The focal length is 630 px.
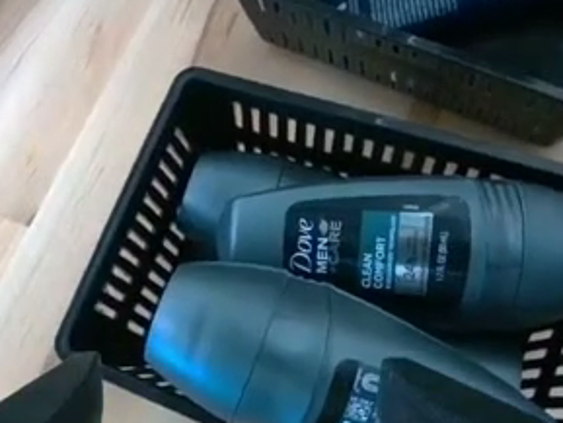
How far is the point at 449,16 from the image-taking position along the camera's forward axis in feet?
0.967

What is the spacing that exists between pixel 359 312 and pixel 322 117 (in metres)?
0.079

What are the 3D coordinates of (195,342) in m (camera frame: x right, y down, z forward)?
(-0.024, 0.036, 0.169)

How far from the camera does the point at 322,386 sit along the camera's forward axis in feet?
0.536

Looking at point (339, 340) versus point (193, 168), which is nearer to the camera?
point (339, 340)

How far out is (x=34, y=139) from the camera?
0.994ft

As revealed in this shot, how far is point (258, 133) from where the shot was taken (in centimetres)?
24.5

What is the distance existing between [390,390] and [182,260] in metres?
0.163

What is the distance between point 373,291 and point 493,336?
46 mm

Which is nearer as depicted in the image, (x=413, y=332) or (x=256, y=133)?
(x=413, y=332)

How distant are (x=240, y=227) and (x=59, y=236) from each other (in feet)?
0.389

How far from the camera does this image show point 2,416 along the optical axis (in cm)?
7.3

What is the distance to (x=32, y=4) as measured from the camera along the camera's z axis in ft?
1.106

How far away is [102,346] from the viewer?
0.215 metres

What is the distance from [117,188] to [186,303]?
134 mm

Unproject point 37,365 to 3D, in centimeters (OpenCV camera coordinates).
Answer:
(-10.6, 6.7, 25.8)

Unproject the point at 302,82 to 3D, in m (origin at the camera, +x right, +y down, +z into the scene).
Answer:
(0.008, -0.059, 0.303)

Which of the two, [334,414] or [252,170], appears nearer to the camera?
[334,414]

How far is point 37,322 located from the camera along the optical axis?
0.266m

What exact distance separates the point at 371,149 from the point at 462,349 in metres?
0.076

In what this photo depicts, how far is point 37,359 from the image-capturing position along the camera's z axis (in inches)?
10.18
